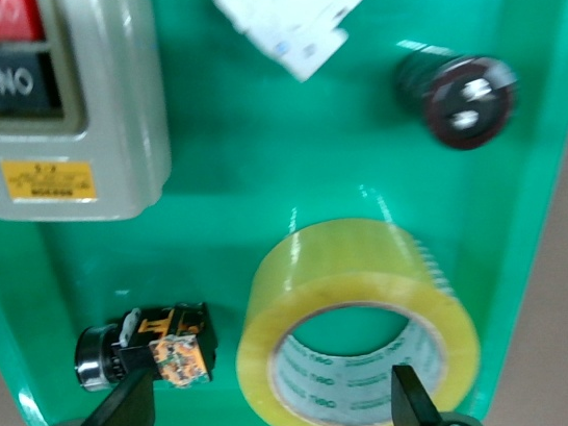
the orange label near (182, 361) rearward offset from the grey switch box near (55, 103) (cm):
7.6
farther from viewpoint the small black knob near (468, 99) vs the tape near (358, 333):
tape
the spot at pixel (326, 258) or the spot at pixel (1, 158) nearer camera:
spot at pixel (1, 158)
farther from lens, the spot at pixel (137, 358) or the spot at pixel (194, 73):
spot at pixel (137, 358)
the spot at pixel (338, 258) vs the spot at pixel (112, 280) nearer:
spot at pixel (338, 258)
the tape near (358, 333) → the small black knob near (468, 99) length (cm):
15.3
